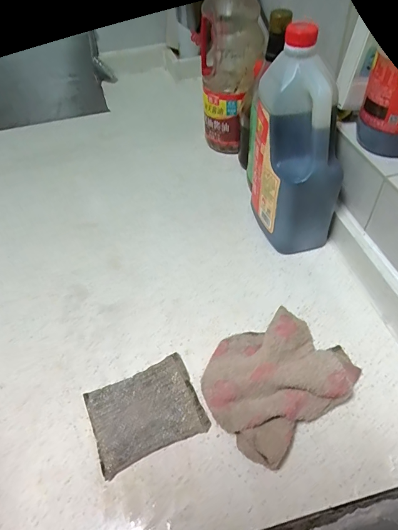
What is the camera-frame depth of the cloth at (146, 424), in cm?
39.2
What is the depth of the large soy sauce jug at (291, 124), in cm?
47.5
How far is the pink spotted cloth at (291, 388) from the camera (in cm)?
39.7
